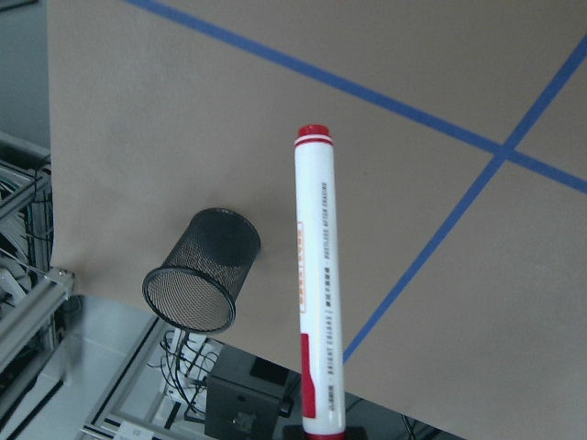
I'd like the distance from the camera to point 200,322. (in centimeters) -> 43.3 cm
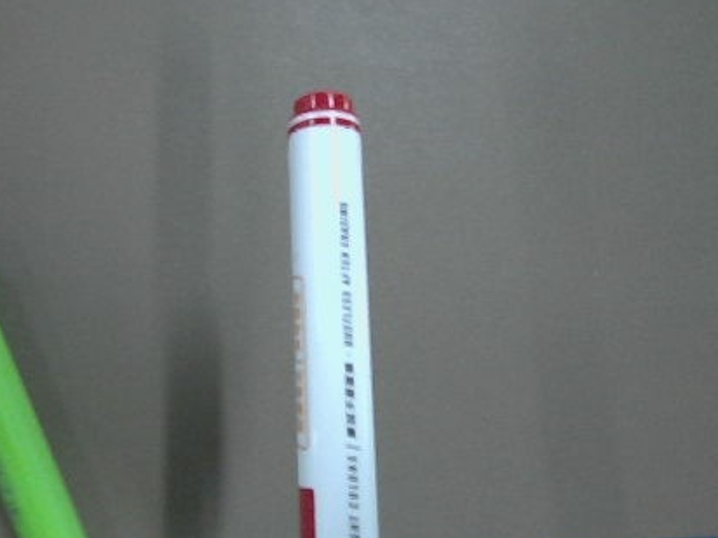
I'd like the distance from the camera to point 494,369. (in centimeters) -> 25.1 cm
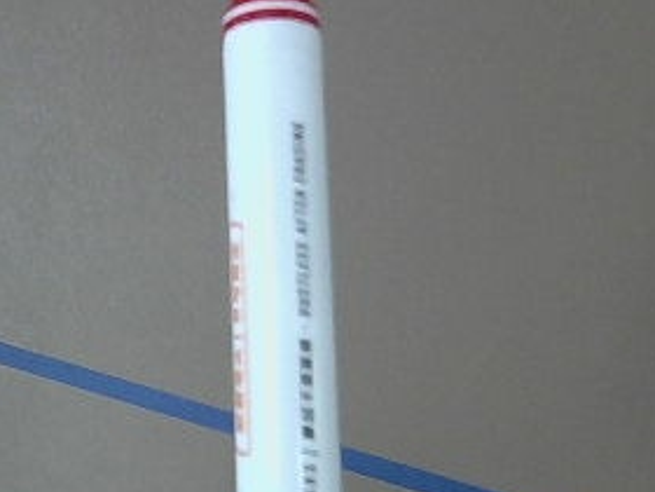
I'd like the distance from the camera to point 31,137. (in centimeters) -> 37.1 cm
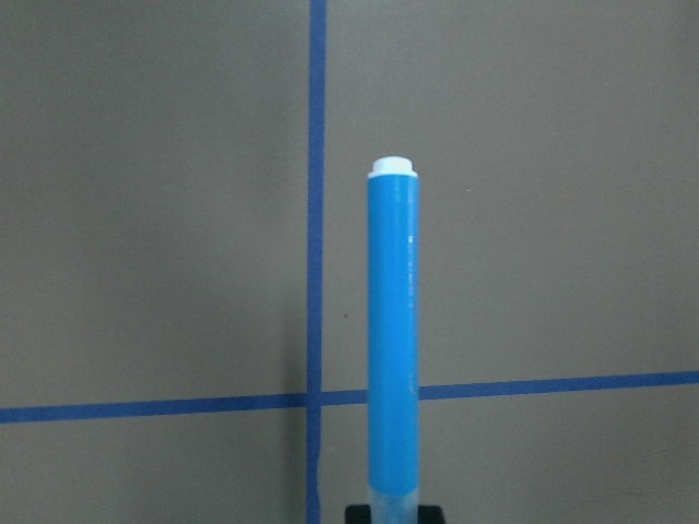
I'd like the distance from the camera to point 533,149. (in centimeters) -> 34.6 cm
